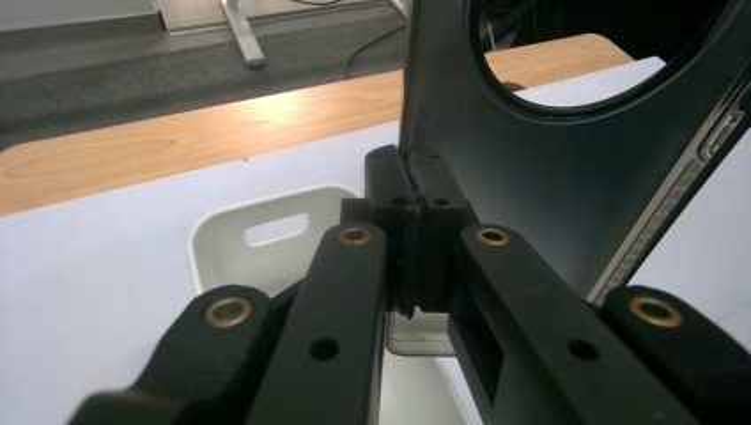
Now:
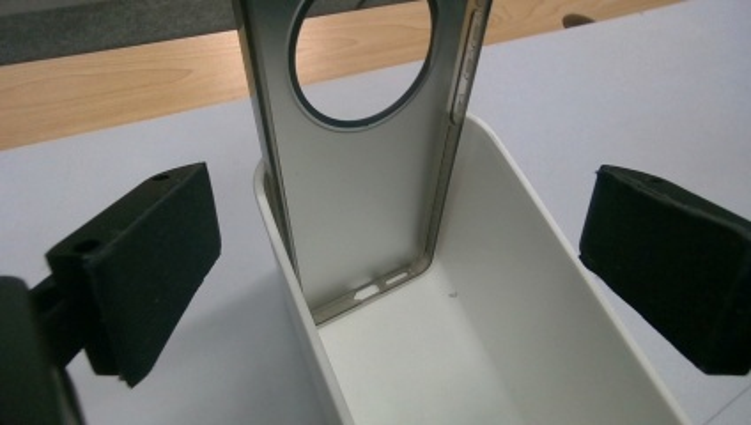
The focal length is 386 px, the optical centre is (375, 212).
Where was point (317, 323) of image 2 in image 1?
hidden
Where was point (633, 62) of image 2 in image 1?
hidden
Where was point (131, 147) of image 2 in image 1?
[122, 207]
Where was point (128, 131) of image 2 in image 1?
[121, 194]
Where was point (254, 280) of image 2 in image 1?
hidden
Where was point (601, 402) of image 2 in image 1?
[434, 397]
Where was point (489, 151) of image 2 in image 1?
hidden
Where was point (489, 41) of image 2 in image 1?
hidden
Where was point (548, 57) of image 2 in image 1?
hidden
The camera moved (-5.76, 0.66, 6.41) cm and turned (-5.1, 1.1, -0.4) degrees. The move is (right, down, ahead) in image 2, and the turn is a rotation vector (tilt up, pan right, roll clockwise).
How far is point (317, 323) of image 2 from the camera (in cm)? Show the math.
Same point in image 1: hidden, so can't triangulate
Estimated depth ≈ 19.5 cm
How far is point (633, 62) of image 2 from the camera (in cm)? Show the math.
Same point in image 1: hidden, so can't triangulate
Estimated depth ≈ 36.8 cm
